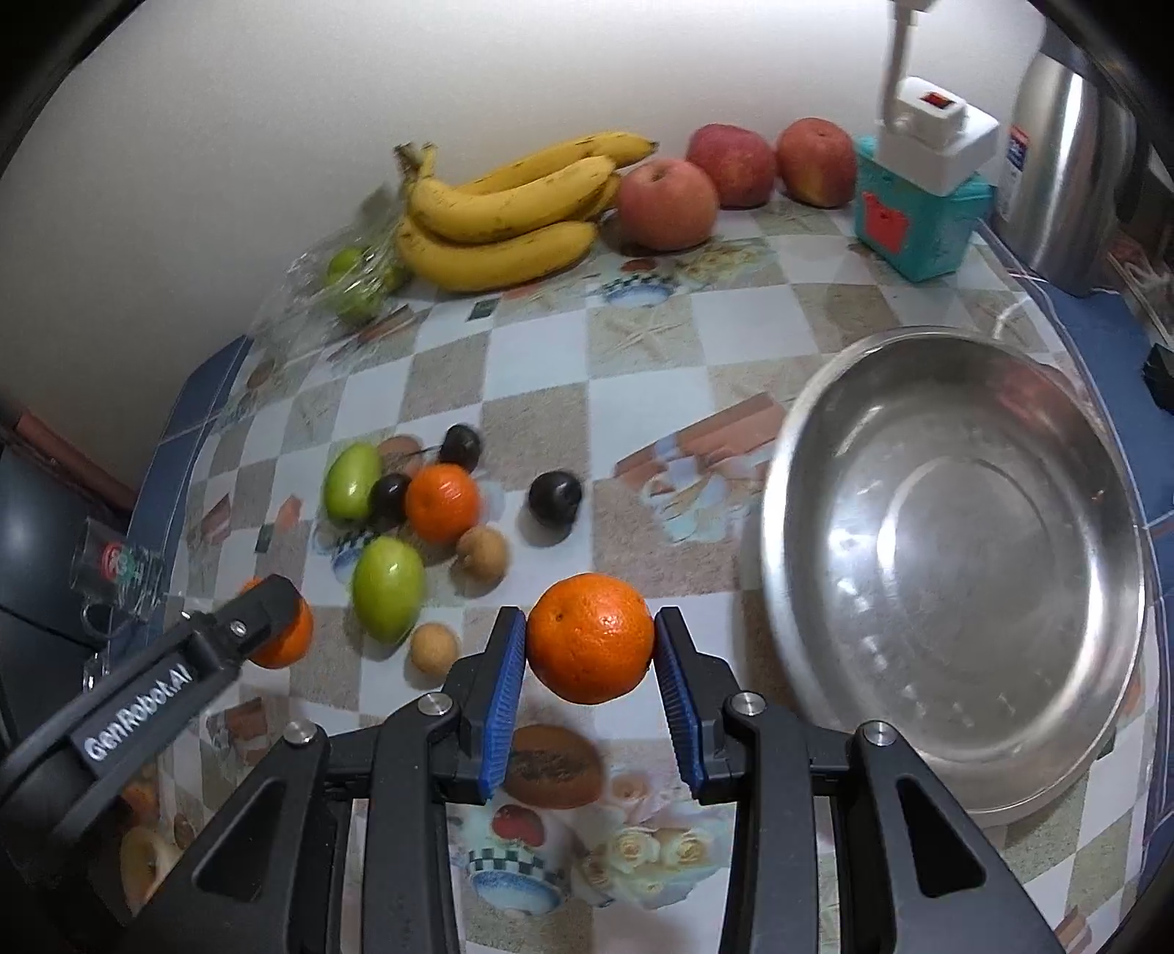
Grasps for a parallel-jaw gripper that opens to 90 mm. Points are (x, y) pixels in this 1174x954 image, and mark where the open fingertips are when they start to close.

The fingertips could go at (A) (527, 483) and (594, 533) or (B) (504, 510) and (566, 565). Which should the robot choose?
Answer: A

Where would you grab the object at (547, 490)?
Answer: [[503, 505], [621, 505]]

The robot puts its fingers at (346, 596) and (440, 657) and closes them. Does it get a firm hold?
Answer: Yes

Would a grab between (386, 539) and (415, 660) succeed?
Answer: Yes

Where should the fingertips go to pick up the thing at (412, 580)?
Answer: [[344, 625], [462, 536]]

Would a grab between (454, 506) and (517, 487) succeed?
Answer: No

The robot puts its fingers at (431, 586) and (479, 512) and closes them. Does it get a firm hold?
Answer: No

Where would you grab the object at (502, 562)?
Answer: [[467, 597], [517, 519]]

